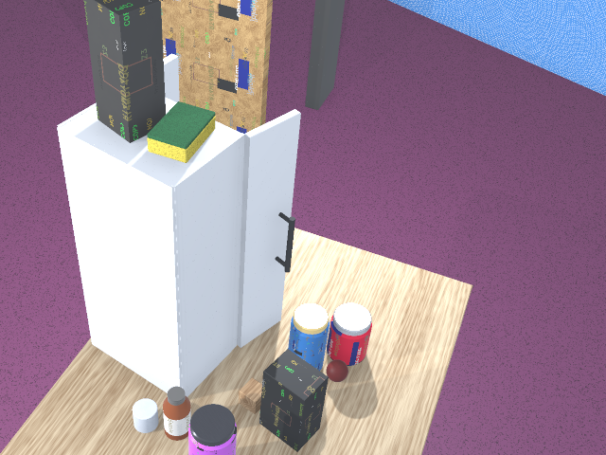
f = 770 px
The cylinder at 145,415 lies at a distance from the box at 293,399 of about 1 ft.
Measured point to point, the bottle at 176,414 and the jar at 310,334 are 1 ft apart.
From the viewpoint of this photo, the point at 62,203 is 9 ft away.
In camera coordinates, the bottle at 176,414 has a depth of 4 ft.
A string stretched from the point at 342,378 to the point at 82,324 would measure 4 ft.
